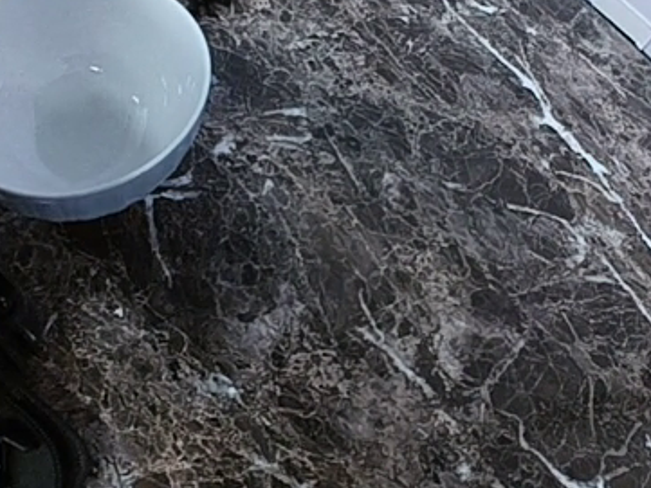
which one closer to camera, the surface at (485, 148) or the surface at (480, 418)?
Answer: surface at (480, 418)
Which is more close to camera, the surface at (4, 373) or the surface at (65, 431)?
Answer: surface at (4, 373)
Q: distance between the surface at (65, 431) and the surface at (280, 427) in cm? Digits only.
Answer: 9.2
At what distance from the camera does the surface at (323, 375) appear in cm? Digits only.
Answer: 27.5
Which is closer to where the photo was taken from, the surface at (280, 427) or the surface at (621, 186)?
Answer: surface at (280, 427)
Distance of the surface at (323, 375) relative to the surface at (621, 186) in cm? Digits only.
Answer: 23.6
